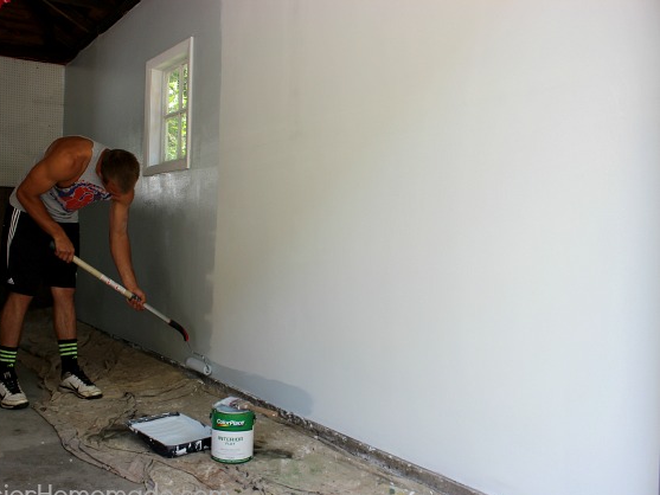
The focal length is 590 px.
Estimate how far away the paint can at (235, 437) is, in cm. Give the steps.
Edges: (227, 405), (227, 464)
Physical size ≈ 20.6 cm
Size in the image = 464 - 405 = 59 px
Distance = focal length × physical size / size in the image = 590 × 20.6 / 59 = 206.0 cm
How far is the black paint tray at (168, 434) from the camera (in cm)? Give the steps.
Edges: (140, 439), (210, 427)
Physical size ≈ 27.5 cm
Size in the image = √((210 - 140)² + (439 - 427)²) = 71 px
Distance = focal length × physical size / size in the image = 590 × 27.5 / 71 = 228.5 cm
